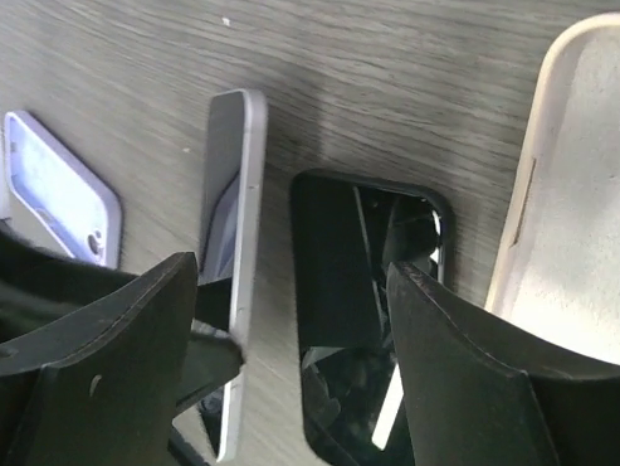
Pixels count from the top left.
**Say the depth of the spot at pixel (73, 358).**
Around 72mm.

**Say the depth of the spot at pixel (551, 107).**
Around 139mm.

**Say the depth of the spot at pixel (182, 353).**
Around 133mm.

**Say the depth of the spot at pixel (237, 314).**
Around 179mm.

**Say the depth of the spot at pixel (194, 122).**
Around 246mm.

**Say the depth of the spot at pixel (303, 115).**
Around 199mm.

